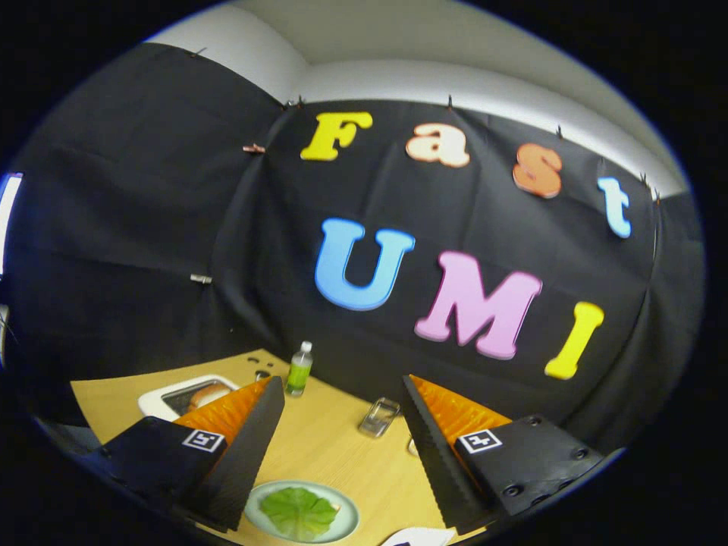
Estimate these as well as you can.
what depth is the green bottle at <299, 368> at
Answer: The depth is 64.1 centimetres.
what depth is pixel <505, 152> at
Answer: The depth is 69.4 centimetres.
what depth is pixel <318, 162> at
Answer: The depth is 92.5 centimetres.
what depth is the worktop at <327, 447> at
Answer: The depth is 45.6 centimetres.
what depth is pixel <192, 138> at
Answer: The depth is 68.3 centimetres.
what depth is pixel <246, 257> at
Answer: The depth is 98.8 centimetres.
